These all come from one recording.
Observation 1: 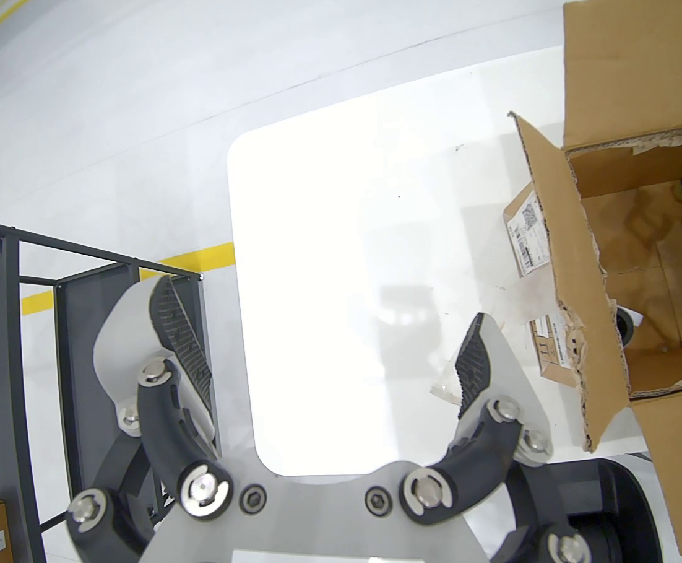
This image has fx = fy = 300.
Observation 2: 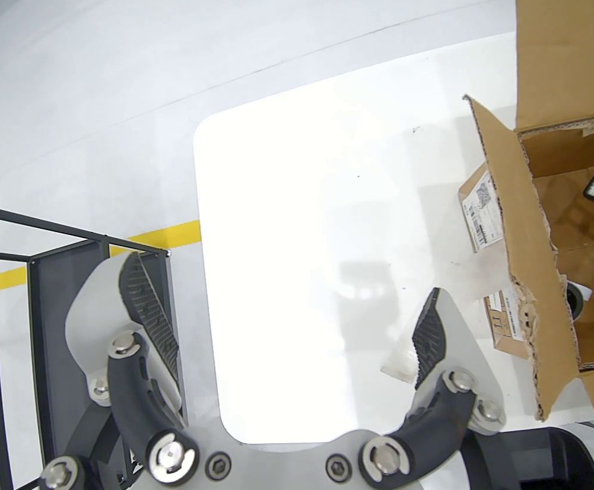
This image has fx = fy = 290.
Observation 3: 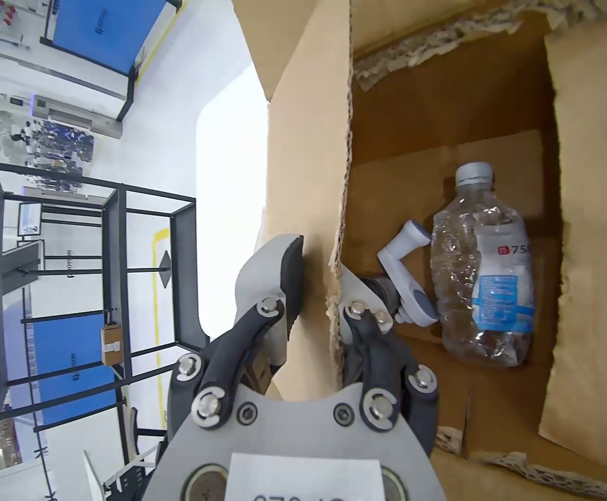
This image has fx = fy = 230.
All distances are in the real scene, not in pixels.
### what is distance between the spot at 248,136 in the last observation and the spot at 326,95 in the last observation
41 cm

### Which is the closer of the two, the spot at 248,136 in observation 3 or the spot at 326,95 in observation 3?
the spot at 326,95 in observation 3

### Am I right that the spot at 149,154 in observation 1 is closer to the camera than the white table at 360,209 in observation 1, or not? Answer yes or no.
no

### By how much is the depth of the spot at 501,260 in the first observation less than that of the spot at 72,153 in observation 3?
307 cm

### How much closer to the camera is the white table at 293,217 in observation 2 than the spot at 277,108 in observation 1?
77 cm

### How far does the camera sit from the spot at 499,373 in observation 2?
38 cm

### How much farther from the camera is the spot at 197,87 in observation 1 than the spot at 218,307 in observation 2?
87 cm

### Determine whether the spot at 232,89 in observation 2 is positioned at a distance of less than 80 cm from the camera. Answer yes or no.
no

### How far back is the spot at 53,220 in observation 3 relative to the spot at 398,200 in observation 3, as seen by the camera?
253 cm

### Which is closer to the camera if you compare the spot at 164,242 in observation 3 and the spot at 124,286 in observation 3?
the spot at 124,286 in observation 3

